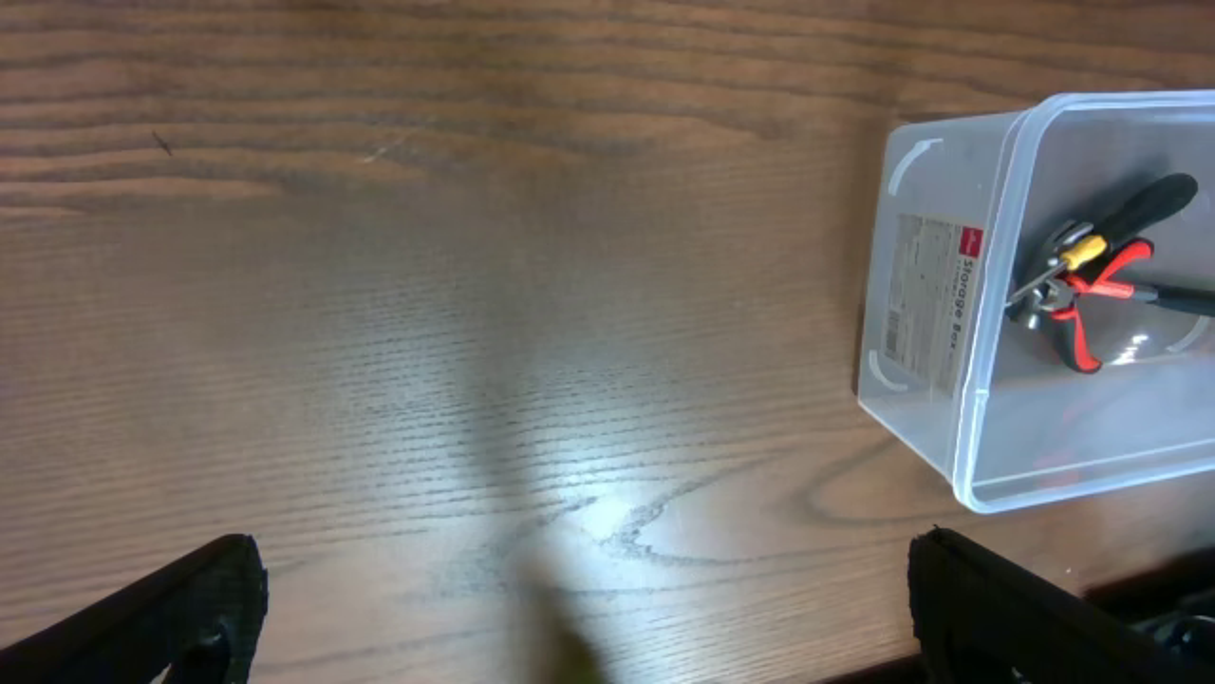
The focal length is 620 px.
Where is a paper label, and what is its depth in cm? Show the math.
Position in the image: (938, 249)
Edges: (920, 378), (942, 220)
Span in the image = sqrt((942 - 920)^2 + (378 - 220)^2) = 160 px
Actual span ≈ 7.8 cm
Distance = focal length * actual span / span in the image = 620 * 7.8 / 160 = 30.2 cm
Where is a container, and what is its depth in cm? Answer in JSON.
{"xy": [1035, 434], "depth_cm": 42.0}
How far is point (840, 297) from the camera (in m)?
0.348
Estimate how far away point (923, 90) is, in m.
0.321
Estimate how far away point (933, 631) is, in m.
0.080
